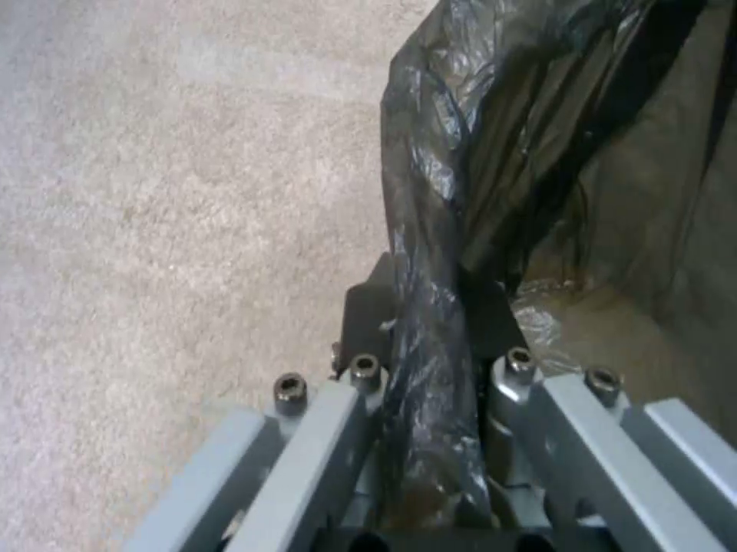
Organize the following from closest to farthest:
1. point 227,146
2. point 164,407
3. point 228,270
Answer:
point 164,407 → point 228,270 → point 227,146

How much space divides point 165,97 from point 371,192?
23.6cm

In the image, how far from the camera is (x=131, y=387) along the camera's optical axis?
29.8cm

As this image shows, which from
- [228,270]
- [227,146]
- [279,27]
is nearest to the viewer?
[228,270]

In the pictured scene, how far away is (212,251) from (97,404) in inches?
5.01

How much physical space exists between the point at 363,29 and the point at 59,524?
18.06 inches

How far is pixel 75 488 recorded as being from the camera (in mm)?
271

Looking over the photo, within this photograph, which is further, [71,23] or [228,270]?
[71,23]

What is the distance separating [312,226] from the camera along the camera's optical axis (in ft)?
1.199

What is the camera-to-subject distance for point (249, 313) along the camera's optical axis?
32.8 centimetres

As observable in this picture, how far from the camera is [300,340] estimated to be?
0.325 meters

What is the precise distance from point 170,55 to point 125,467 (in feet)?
1.083

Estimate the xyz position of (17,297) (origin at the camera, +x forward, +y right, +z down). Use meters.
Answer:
(0.315, -0.300, 0.012)

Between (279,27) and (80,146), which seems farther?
(279,27)

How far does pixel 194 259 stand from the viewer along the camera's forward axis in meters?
0.341

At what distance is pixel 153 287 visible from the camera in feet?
1.075

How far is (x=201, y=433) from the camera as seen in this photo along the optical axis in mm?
288

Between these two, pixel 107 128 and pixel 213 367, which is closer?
pixel 213 367

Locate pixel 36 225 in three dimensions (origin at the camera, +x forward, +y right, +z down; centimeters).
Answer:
(33.9, -30.5, -3.7)

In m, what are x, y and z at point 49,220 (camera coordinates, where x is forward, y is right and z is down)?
(0.342, -0.295, -0.040)

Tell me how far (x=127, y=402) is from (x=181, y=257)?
102 millimetres

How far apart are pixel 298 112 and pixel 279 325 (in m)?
0.186

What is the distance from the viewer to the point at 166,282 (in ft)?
1.084
